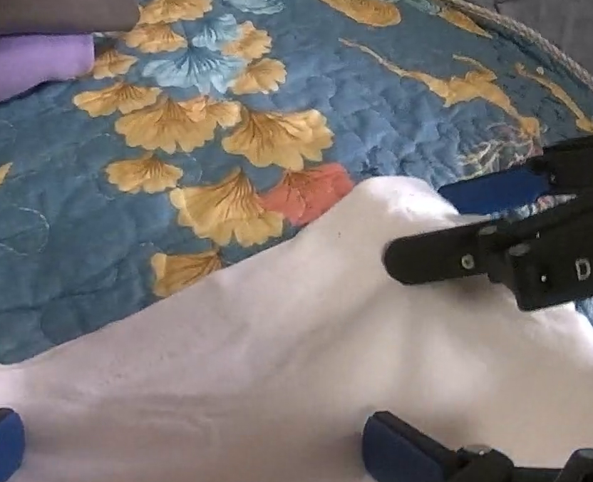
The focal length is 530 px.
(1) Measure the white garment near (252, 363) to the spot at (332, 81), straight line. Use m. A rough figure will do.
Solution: 0.21 m.
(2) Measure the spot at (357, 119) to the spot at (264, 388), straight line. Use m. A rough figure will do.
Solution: 0.18 m.
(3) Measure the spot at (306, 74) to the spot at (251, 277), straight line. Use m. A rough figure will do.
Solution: 0.17 m.
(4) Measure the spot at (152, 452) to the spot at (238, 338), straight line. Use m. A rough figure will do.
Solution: 0.05 m.
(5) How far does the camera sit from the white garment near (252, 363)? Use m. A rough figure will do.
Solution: 0.16 m.
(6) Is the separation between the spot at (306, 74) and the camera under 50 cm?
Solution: Yes.
